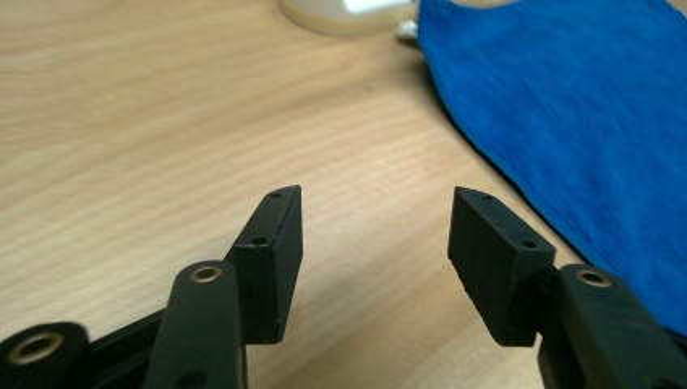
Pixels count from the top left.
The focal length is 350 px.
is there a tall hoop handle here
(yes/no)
no
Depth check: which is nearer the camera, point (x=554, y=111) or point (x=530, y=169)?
point (x=530, y=169)
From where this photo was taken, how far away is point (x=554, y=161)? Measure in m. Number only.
0.182
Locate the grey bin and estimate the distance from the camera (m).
grey bin not visible
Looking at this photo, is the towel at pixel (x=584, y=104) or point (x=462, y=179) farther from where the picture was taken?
towel at pixel (x=584, y=104)
